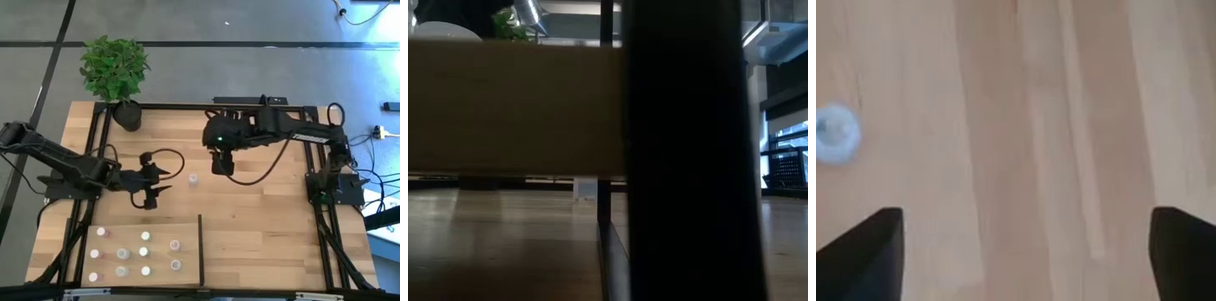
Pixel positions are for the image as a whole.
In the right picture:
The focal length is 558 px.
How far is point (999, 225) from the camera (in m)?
0.398
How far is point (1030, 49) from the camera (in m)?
0.425
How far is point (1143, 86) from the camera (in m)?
0.443
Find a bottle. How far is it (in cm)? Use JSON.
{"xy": [830, 134], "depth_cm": 37.9}
